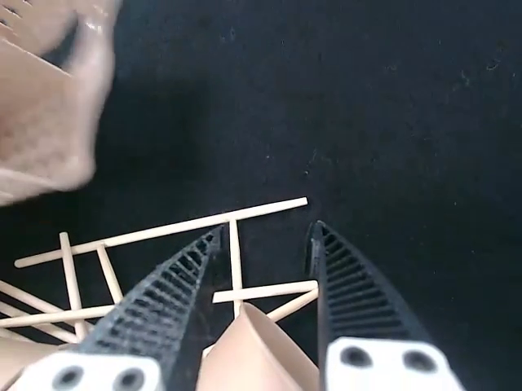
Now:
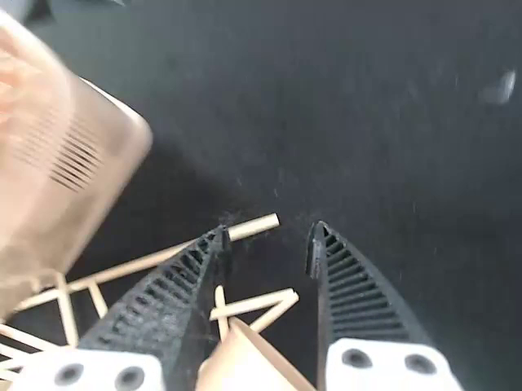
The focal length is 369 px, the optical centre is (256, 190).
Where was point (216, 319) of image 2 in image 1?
[232, 301]
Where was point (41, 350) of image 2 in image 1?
[42, 312]
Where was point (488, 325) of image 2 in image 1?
[519, 340]
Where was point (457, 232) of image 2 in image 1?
[498, 239]
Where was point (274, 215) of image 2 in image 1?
[302, 198]
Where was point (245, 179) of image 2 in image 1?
[274, 156]
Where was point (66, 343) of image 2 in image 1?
[69, 308]
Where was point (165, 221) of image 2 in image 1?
[183, 191]
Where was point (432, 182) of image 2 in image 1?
[477, 183]
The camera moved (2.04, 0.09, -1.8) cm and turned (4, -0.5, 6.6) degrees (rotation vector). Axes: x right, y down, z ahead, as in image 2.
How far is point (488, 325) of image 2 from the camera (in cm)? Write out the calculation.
Match in image 1: (519, 340)
Lens distortion: small
Corrected for the turn = (519, 340) rotated by (-4, 0.5, -6.6) degrees = (549, 339)
Shift in x = 549 - 488 = 61 px
Pixels from centre = 549 - 256 = 293 px
Depth = (focal length * move right - pixels from centre * move ahead) / shift = (369 * 2.04 - 293 * (-1.8)) / 61 = (752.76 - (-527.4)) / 61 = 1280.16 / 61 = 21.0 cm
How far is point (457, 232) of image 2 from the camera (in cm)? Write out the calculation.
Match in image 1: (498, 239)
Lens distortion: small
Corrected for the turn = (498, 239) rotated by (-4, 0.5, -6.6) degrees = (510, 237)
Shift in x = 510 - 457 = 53 px
Pixels from centre = 510 - 256 = 254 px
Depth = (focal length * move right - pixels from centre * move ahead) / shift = (369 * 2.04 - 254 * (-1.8)) / 53 = (752.76 - (-457.2)) / 53 = 1209.96 / 53 = 22.8 cm
